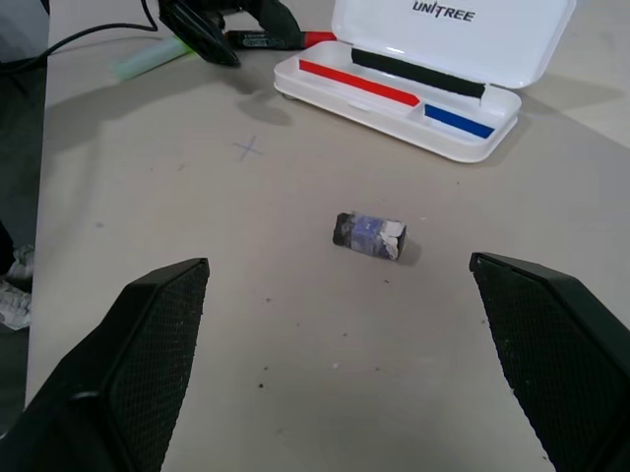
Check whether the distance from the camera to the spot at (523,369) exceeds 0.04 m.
Yep
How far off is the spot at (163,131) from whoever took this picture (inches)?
12.5 in
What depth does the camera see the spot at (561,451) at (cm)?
6.7 cm
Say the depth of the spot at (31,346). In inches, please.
7.7 in
